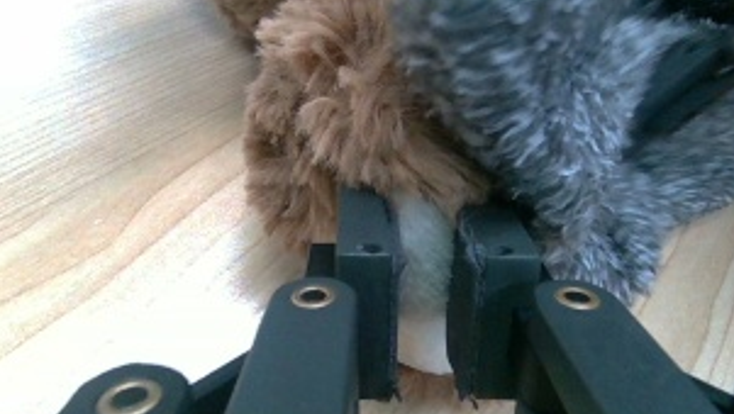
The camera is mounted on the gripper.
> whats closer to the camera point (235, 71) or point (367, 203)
point (367, 203)
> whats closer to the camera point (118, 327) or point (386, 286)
point (386, 286)
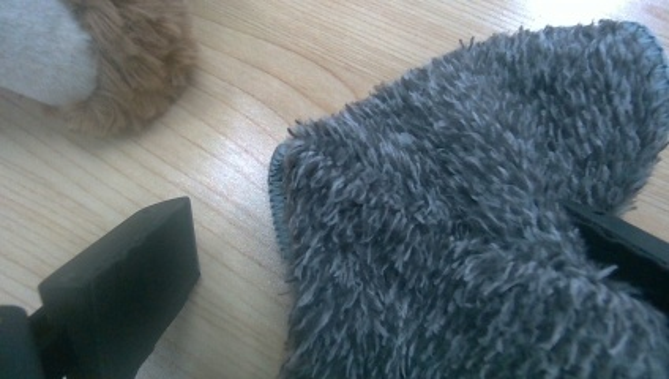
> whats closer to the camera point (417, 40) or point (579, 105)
point (579, 105)
